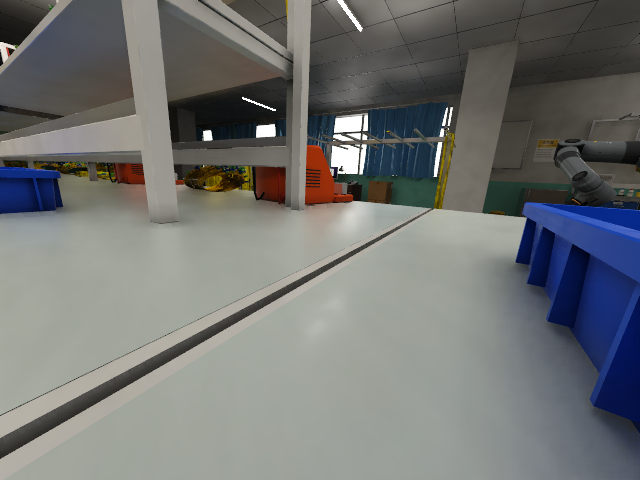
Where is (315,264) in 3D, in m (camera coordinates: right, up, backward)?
(-0.005, -0.027, -0.264)

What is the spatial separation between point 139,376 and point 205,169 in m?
1.13

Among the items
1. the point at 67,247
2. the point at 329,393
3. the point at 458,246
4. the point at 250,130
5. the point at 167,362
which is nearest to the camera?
the point at 329,393

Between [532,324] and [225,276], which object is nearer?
[532,324]

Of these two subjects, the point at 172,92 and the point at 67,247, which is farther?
the point at 172,92

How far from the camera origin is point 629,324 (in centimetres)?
9.1

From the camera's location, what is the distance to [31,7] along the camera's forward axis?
2.94 meters

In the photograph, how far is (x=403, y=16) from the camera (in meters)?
2.78

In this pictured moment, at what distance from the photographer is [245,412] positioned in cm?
9.5

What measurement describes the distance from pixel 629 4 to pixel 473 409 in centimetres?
458.3

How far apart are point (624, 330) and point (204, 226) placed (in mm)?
463

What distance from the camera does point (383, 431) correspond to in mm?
91

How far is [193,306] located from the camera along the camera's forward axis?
16.9 centimetres

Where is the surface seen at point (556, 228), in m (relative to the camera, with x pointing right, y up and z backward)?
(0.173, 0.008, -0.175)

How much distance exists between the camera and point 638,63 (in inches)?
139.00

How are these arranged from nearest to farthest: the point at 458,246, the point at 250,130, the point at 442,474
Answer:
the point at 442,474 < the point at 458,246 < the point at 250,130

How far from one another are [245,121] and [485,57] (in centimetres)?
718.6

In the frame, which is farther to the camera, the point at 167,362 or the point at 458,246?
the point at 458,246

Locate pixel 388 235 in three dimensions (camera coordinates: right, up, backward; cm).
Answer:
(12.1, 0.8, -42.5)

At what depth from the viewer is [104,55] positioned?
63.7 centimetres

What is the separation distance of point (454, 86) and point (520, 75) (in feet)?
3.31

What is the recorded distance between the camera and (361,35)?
3.18m

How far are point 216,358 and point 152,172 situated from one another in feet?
1.31
